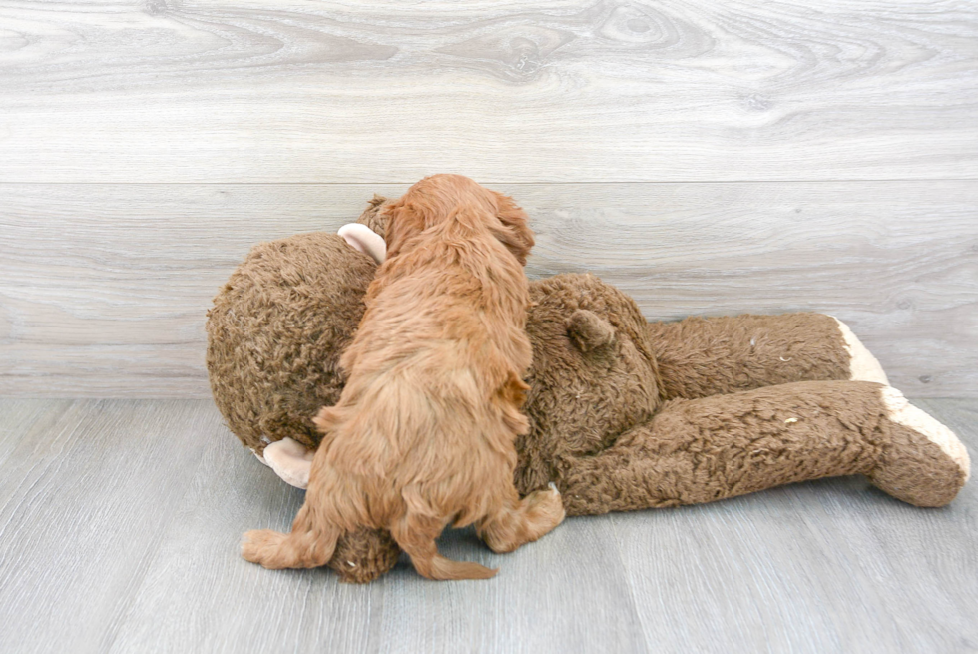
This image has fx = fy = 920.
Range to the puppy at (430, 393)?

approximately 0.662m

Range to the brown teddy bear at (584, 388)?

approximately 0.797m

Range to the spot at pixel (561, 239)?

approximately 0.915m

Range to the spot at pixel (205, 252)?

approximately 0.925m

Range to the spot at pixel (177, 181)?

approximately 0.897m

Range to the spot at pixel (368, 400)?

approximately 0.672m

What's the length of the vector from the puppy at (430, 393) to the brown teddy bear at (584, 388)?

approximately 0.184m

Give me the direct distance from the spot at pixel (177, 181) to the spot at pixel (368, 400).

approximately 0.369m

